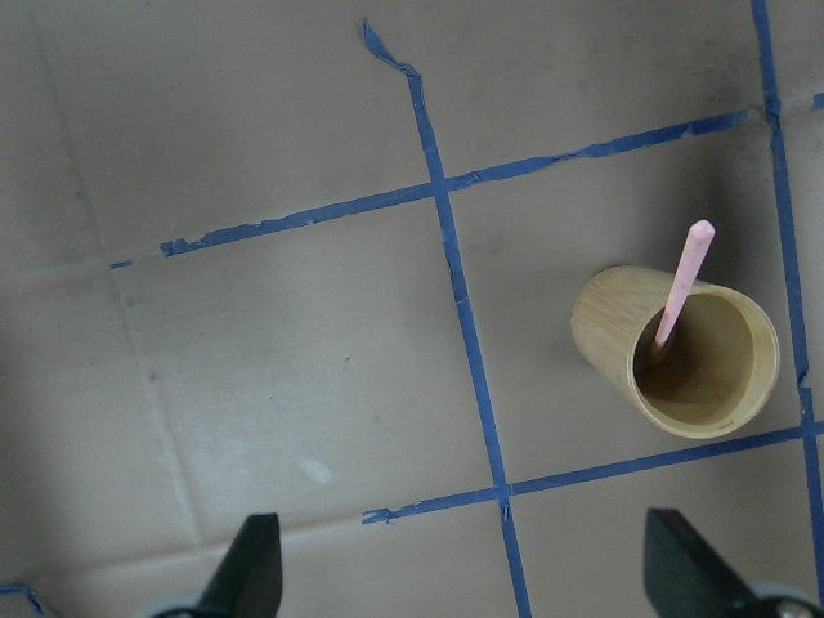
Tell me which way, left or right, the TCP should go for the cup at pixel (713, 380). Answer: Right.
From the tips of the fingers, how far forward along the approach axis is the cup at pixel (713, 380)? Use centimeters. Answer: Roughly 19.8 cm.
